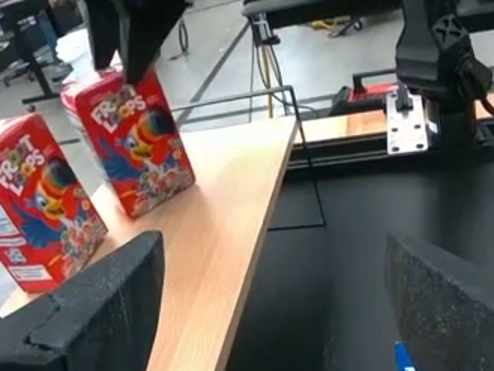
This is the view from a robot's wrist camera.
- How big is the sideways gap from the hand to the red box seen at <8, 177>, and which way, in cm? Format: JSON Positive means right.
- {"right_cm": -16.3}
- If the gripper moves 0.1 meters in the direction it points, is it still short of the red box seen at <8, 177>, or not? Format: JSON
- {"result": true}
